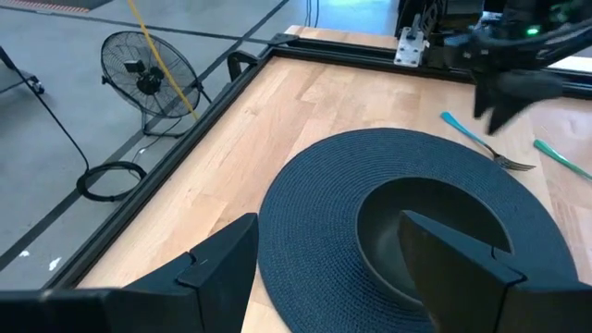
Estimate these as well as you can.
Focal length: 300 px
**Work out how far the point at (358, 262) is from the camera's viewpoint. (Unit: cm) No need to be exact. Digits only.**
35

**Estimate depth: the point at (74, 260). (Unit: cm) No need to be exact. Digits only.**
35

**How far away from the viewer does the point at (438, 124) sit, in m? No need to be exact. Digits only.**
0.52

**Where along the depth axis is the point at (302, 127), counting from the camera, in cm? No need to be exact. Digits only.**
53

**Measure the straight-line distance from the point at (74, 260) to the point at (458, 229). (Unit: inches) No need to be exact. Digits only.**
18

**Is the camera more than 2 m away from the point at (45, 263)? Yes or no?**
No.

